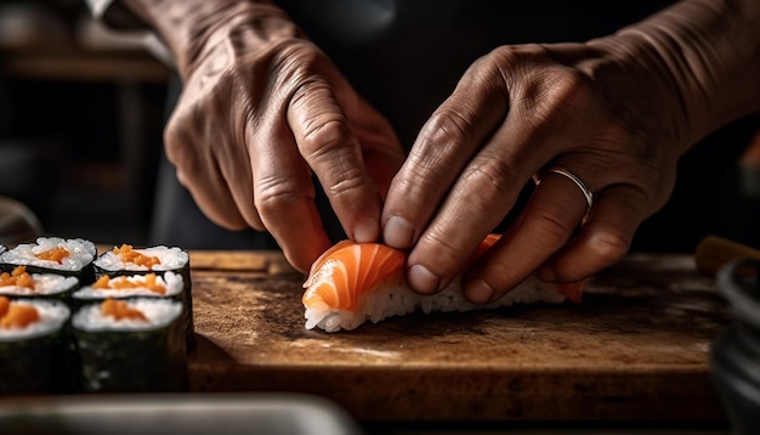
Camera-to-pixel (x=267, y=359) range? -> 18.0 in.
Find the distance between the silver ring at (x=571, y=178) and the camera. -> 19.7 in.
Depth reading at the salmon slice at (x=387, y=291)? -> 19.8 in.
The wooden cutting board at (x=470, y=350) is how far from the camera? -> 18.5 in.
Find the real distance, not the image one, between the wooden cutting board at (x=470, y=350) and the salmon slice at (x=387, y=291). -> 1.9 in.
